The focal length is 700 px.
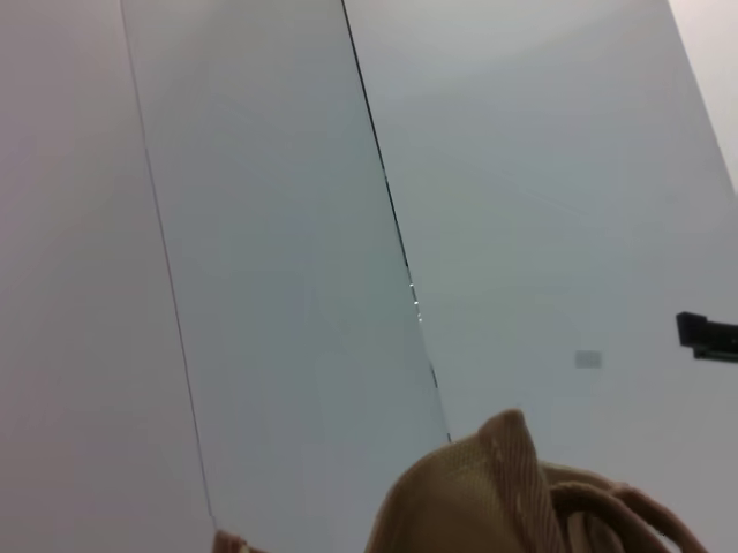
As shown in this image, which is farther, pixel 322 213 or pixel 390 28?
pixel 390 28

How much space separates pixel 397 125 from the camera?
3.288 ft

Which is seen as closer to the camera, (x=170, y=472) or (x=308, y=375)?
(x=170, y=472)

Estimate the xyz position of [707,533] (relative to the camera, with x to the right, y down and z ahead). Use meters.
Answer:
(0.378, 0.278, 0.773)

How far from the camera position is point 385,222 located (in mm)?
982

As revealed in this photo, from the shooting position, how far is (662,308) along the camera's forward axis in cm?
80.7

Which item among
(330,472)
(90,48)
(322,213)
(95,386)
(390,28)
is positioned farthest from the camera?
(390,28)

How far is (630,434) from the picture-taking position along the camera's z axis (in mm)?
819

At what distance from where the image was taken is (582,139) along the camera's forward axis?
2.816ft

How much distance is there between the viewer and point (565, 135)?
87.0 centimetres

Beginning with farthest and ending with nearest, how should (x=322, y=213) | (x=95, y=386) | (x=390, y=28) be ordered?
(x=390, y=28)
(x=322, y=213)
(x=95, y=386)

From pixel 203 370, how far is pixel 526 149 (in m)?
0.504

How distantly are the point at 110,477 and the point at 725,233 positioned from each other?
0.666m

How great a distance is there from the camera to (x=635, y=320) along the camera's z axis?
820mm

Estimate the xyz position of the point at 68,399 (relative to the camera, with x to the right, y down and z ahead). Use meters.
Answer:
(-0.217, 0.089, 0.525)

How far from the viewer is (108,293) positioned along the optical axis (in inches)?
22.77

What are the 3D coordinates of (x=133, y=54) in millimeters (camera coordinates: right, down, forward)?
(-217, -215, 674)

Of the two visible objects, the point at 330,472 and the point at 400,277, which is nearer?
the point at 330,472

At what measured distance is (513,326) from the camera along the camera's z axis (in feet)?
2.948

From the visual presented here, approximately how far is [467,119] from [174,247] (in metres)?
0.467

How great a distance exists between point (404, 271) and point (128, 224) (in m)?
0.452

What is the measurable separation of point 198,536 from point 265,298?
24.7 centimetres

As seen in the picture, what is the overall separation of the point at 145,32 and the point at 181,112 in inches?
3.23
